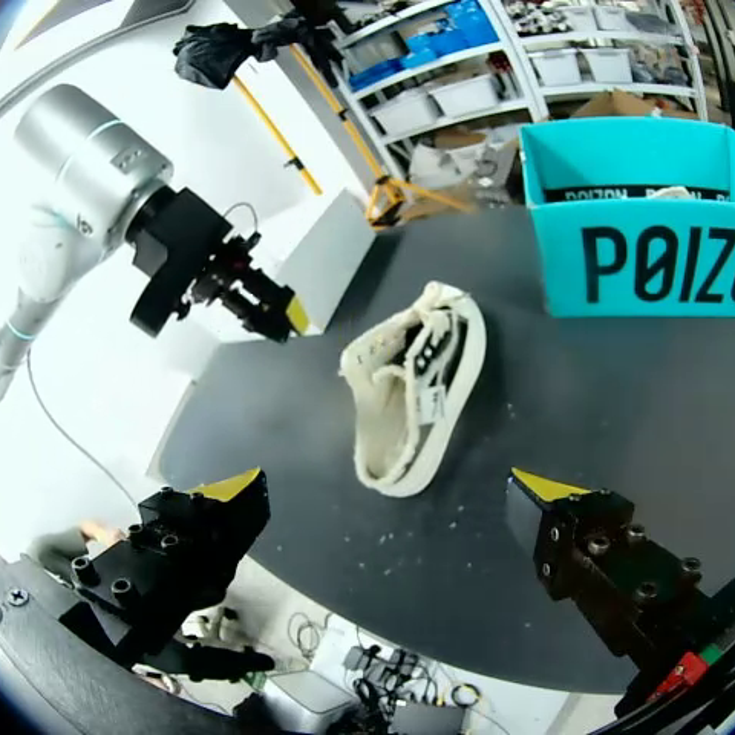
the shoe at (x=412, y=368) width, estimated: 13.9 centimetres
